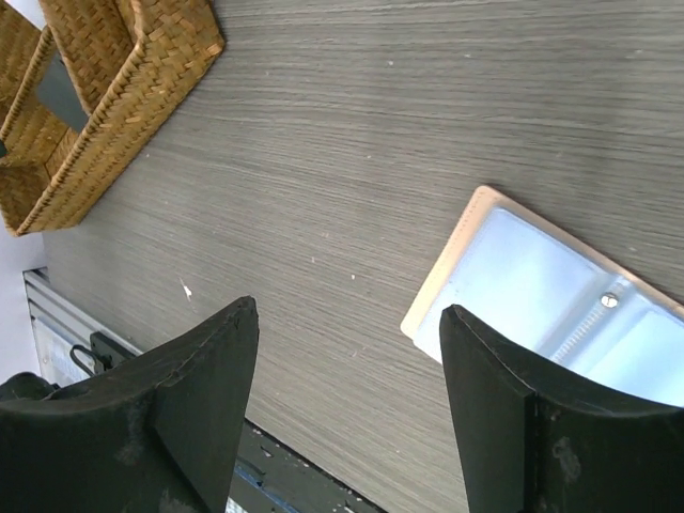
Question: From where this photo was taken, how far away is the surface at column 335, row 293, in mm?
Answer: 317 millimeters

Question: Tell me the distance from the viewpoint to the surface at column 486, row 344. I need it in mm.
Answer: 101 millimeters

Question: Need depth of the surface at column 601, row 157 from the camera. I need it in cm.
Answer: 19.9 centimeters

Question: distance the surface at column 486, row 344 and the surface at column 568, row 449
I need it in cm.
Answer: 4.3 centimeters

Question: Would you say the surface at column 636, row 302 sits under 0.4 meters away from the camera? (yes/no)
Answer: yes

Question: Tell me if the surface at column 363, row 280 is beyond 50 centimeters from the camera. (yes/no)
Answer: no

